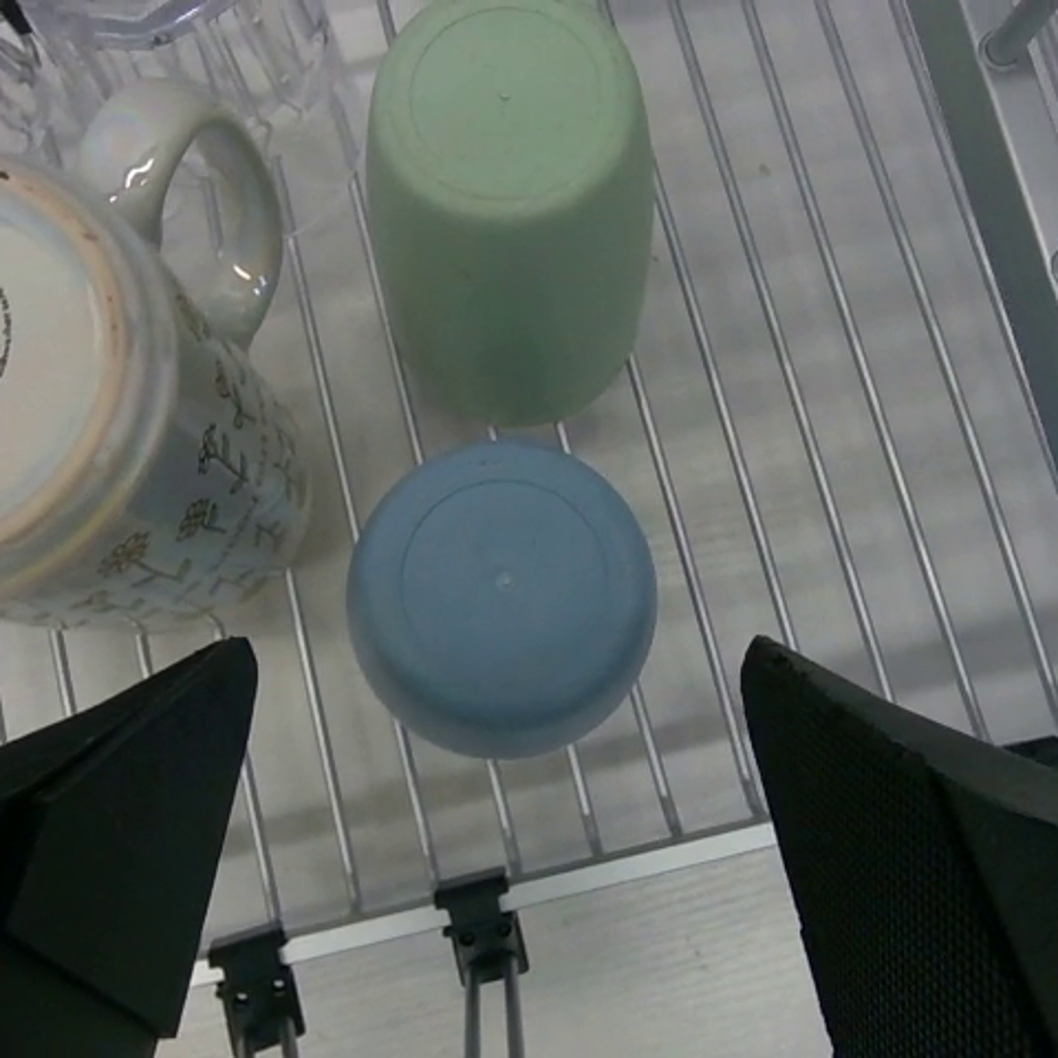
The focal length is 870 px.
Is the light blue cup thinner than 10 centimeters in width? (Y/N)
=> Y
The pale green tumbler remains still. In the picture, must the whitish flower-printed mug travel down or up to get to it?
=> Up
Toward the whitish flower-printed mug: must the light blue cup shift left or right in the frame?
=> Left
Is the whitish flower-printed mug on the right-hand or left-hand side of the pale green tumbler in this picture?
=> Left
Image-space vertical direction needed to move the pale green tumbler onto the light blue cup: up or down?
=> Down
